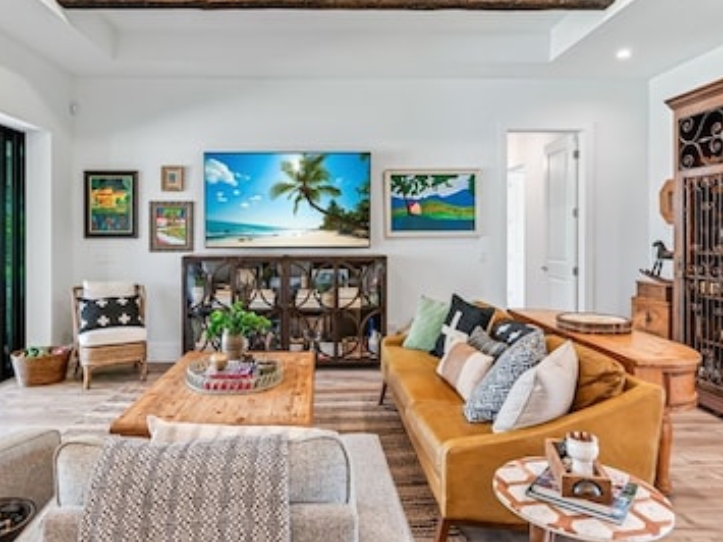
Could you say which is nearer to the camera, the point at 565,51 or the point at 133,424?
the point at 133,424

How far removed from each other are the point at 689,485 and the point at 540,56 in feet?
11.0

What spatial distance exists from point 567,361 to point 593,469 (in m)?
0.56

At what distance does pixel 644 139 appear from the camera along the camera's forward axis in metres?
5.11

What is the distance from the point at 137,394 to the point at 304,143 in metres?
2.60

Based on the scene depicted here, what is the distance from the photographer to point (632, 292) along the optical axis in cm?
519

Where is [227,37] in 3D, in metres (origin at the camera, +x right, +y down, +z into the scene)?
(-1.16, -1.99, 4.22)

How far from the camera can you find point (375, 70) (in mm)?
4596

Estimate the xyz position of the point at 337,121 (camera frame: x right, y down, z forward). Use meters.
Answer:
(-0.25, -1.43, 4.83)

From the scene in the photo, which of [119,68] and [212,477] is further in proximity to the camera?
[119,68]

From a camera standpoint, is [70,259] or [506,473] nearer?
[506,473]

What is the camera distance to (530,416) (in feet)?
6.82

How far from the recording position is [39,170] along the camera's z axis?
4300 mm

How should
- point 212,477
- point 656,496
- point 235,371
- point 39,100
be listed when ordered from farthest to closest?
1. point 39,100
2. point 235,371
3. point 656,496
4. point 212,477

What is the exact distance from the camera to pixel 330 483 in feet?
3.87

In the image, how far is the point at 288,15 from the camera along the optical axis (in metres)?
3.87

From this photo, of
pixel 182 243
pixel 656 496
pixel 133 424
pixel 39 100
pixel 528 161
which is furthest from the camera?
pixel 528 161

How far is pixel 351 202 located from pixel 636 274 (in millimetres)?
2763

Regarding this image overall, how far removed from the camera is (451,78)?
16.0ft

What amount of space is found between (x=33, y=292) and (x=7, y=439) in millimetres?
3207

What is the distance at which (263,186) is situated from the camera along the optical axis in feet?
15.6

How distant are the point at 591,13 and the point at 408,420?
3.18 metres

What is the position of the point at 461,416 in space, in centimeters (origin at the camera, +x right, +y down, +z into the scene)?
(44, 65, 247)
